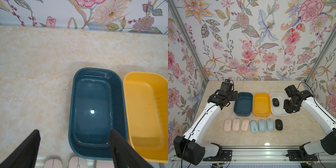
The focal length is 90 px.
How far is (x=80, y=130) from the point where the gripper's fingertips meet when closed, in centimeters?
24.1

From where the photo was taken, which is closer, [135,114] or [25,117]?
[25,117]

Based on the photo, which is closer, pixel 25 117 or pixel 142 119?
pixel 25 117

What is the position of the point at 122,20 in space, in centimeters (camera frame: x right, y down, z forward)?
(18.2, -28.7, 46.5)

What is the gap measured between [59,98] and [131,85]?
0.949ft

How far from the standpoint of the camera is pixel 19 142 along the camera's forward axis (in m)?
0.282

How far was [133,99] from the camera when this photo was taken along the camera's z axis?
14.88 inches

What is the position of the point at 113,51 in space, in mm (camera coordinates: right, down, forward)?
(134, -142, 446)

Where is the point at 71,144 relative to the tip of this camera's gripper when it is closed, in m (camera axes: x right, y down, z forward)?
(-0.026, 0.100, 0.151)

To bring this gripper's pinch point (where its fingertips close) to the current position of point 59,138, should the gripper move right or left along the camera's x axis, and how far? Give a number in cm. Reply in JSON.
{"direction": "left", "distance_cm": 7.2}

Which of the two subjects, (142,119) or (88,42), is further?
(88,42)

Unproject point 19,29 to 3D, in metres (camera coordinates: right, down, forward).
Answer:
(-0.303, -0.239, 0.411)

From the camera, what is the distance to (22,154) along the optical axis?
0.063 metres

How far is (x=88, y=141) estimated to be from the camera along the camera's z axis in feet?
1.021

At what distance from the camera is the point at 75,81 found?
32.5 centimetres

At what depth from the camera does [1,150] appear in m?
0.268

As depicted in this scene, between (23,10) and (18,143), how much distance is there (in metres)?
0.491

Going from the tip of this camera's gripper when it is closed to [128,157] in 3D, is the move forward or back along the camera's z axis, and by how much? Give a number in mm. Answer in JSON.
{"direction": "back", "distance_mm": 28}

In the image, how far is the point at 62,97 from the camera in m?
0.346

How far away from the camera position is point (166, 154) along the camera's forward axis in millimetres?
300

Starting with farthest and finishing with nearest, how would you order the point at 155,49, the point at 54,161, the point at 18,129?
the point at 155,49, the point at 18,129, the point at 54,161

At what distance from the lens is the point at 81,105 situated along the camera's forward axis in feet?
1.124

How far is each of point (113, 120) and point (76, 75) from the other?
19.3 cm

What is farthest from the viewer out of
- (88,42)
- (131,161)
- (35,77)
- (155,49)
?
(155,49)

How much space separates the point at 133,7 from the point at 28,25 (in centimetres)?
49.5

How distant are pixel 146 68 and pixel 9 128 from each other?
0.573 meters

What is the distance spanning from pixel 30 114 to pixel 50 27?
39.3 centimetres
